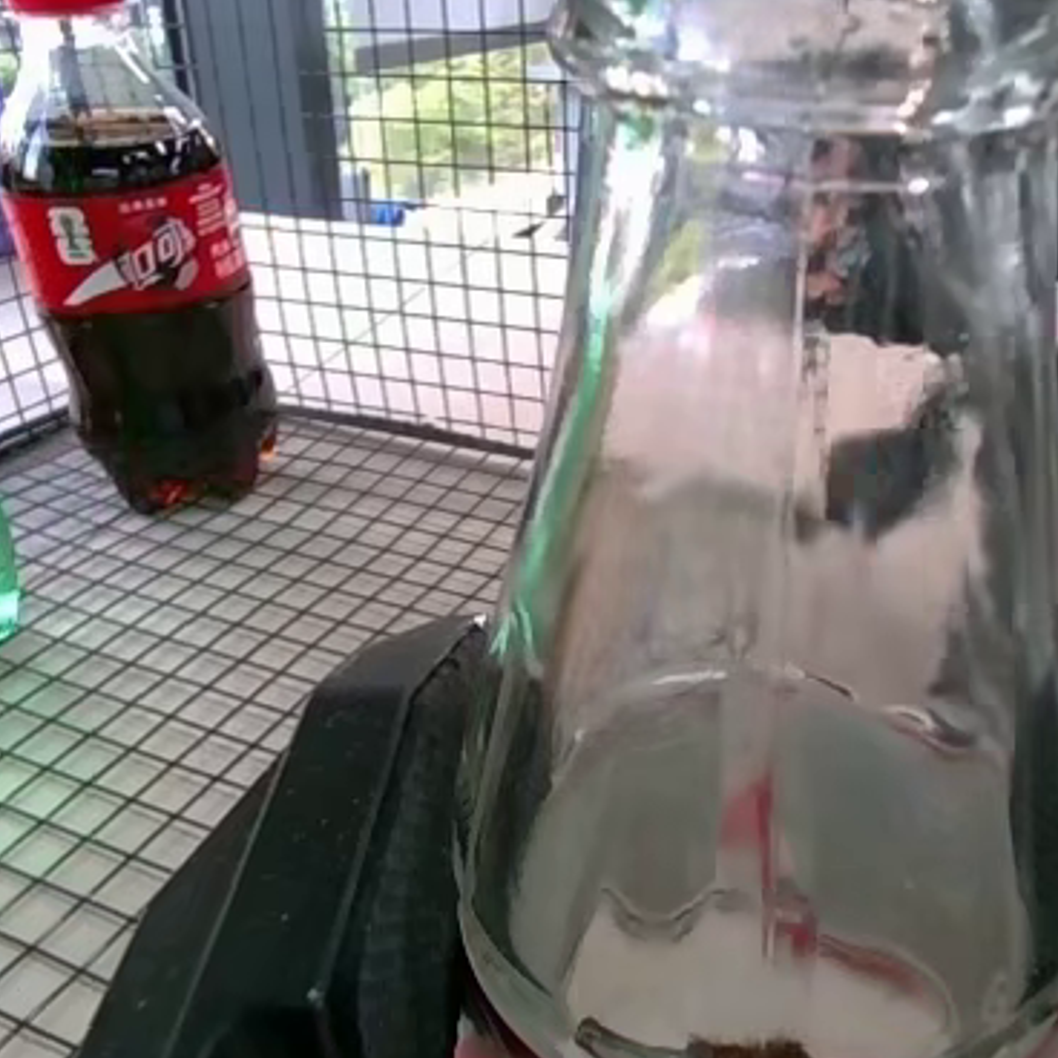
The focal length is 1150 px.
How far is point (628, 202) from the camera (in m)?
0.072
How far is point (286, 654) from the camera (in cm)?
28.7
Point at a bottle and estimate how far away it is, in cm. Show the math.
Pixel: (119, 205)
Endpoints: (14, 246), (232, 192)
Apparent size = √((232 − 14)² + (246 − 192)²) = 225 px
Real size ≈ 5.8 cm
Depth = focal length × real size ÷ apparent size = 1150 × 5.8 ÷ 225 = 29.6 cm
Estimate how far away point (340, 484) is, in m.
0.364
